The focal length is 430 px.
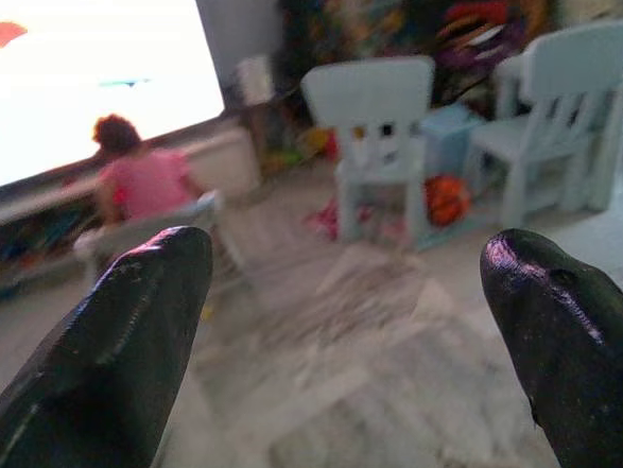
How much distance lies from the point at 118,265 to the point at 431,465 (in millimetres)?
943

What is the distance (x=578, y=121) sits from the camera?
1299 mm

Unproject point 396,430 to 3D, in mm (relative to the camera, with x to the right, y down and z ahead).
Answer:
(182, 420, 925)

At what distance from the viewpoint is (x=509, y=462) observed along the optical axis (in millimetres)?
842

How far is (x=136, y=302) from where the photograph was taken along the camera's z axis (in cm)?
6.7

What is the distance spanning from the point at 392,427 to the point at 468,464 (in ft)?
0.537

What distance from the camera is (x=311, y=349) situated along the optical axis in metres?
1.146

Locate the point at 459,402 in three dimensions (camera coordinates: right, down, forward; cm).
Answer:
(32.6, 37.3, 95.3)

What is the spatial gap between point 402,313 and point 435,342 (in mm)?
133

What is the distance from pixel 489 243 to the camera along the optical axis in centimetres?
10.4

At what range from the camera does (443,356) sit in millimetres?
1059

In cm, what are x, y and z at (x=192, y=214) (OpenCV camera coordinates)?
(-32.8, -5.3, 120.1)

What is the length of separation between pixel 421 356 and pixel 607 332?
3.516ft

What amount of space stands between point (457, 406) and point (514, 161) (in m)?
0.783

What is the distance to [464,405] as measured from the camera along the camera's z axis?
3.096 feet

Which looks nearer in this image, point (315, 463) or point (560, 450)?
point (560, 450)

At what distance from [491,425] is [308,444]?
1.278 feet

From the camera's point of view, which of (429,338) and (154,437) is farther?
(429,338)

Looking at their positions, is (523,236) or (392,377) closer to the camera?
(523,236)

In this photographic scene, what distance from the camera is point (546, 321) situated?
74 millimetres

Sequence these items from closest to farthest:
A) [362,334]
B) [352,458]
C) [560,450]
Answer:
[560,450]
[352,458]
[362,334]

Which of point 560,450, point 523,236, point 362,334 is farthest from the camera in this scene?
point 362,334

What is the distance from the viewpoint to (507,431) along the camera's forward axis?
0.887 metres
